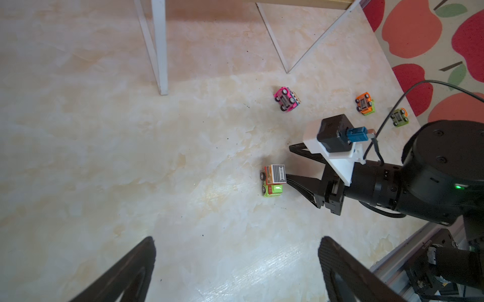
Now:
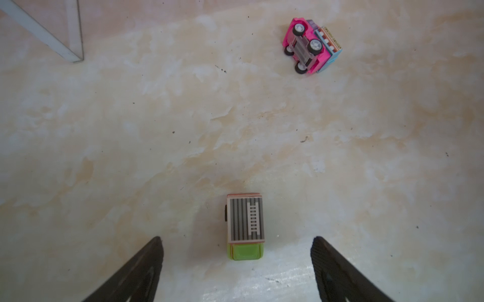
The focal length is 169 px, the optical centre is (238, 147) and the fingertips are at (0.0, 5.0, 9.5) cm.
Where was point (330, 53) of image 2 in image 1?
[297, 103]
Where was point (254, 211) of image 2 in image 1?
[282, 170]
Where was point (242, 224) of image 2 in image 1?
[277, 175]
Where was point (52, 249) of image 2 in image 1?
[169, 206]
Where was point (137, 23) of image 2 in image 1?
[197, 74]
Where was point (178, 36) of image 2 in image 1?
[222, 85]
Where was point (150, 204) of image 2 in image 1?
[221, 177]
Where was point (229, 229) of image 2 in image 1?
[272, 177]
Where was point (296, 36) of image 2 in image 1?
[283, 94]
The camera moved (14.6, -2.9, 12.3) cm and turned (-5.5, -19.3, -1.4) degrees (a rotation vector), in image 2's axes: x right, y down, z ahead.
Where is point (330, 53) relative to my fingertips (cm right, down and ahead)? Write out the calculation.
In image 1: (297, 103)
Lens distortion: small
Corrected for the turn = (297, 103) rotated by (5.5, 19.3, 1.4) degrees = (378, 76)
Disparity in x = 378 - 330 = 48 px
Pixels from centre = 378 - 238 = 140 px
Depth = (focal length * move right - pixels from centre * move ahead) / disparity = (169 * 14.6 - 140 * 12.3) / 48 = (2467.4 - 1722) / 48 = 745.4 / 48 = 15.5 cm
Right of the camera ~ 8.4 cm
Down from the camera ~ -8.1 cm
From the fingertips = (right, down, depth) - fingertips = (8.4, -8.1, 15.5) - (0.0, 5.0, 9.5) = (8.4, -13.1, 6.0) cm
If I closed now, would that point be between the fingertips? no
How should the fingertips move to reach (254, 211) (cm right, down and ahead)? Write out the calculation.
In image 1: (282, 170)
Lens distortion: small
Corrected for the turn = (282, 170) rotated by (5.5, 19.3, 1.4) degrees = (350, 158)
Disparity in x = 350 - 254 = 96 px
Pixels from centre = 350 - 238 = 112 px
Depth = (focal length * move right - pixels from centre * move ahead) / disparity = (169 * 14.6 - 112 * 12.3) / 96 = (2467.4 - 1377.6) / 96 = 1089.8 / 96 = 11.4 cm
Right of the camera ~ 1.1 cm
Down from the camera ~ 4.0 cm
From the fingertips = (right, down, depth) - fingertips = (1.1, 4.0, 11.4) - (0.0, 5.0, 9.5) = (1.1, -1.0, 1.9) cm
If I closed now, would that point be between the fingertips? no
